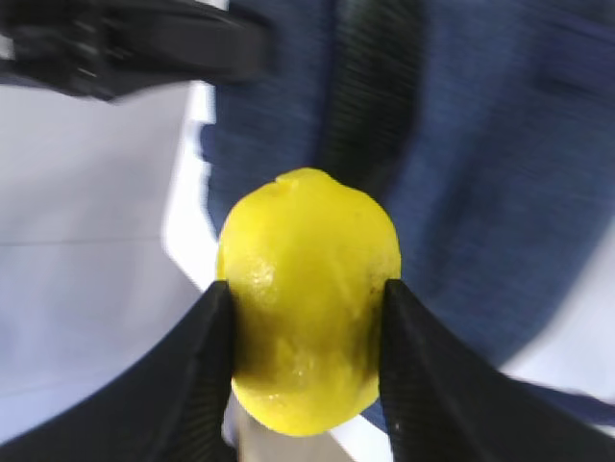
Give your best guess for how wide the lemon at pixel 308,254 is. In millimeters, please. Format: JSON
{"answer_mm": 36}
Please tell me the depth of the lemon at pixel 308,254 as seen from the camera. In millimeters, please. Format: JSON
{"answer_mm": 105}
What is the length of the lemon at pixel 308,254 at its widest or tallest, whichever is longer? In millimeters, please. Format: JSON
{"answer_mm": 65}
